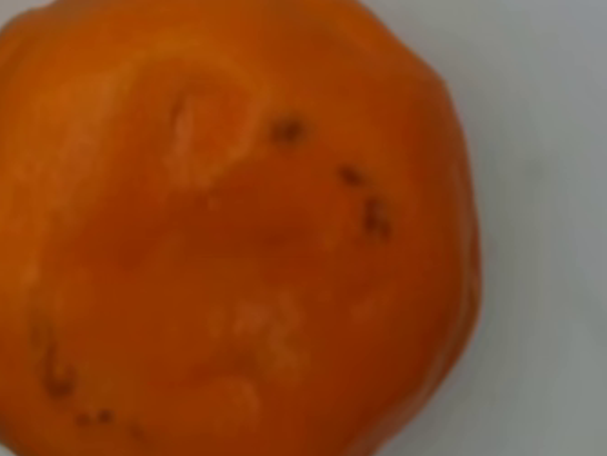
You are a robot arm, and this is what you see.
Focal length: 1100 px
Point column 344, row 235 is at a depth of 127 millimetres.
Between point column 164, row 271 and point column 577, row 335, the one that lies farther from the camera is point column 577, row 335.
The 3D distance between point column 164, row 271 and point column 344, row 235 comes to 21 millimetres.
Point column 175, row 35 lies at roughly 127 millimetres from the camera.
